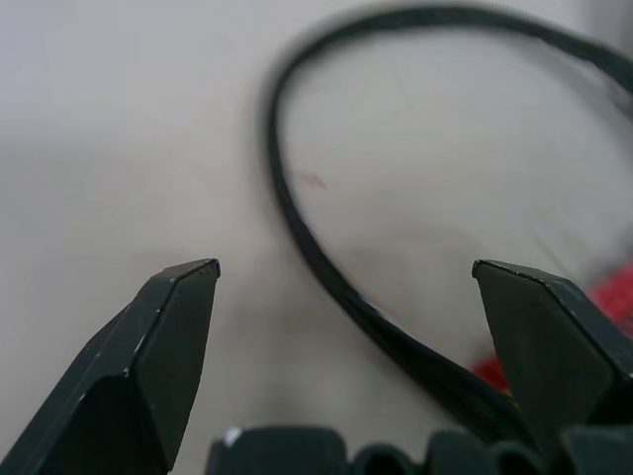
### Can you estimate how far pixel (158, 422) is from pixel (143, 310)? Use inches.
approx. 0.7 in

### Looking at this photo, what's the depth of pixel (145, 349)? Use inches.
approx. 2.4 in

### For this image, determine the depth of pixel (166, 281). Use inches.
approx. 3.0 in

### depth of pixel (109, 333)
Use inches.
approx. 2.6 in

### What's the depth of pixel (530, 328) in this frame? Use inches.
approx. 3.0 in

### Could you estimate how far pixel (158, 422) is from the camera? Use inches.
approx. 2.5 in

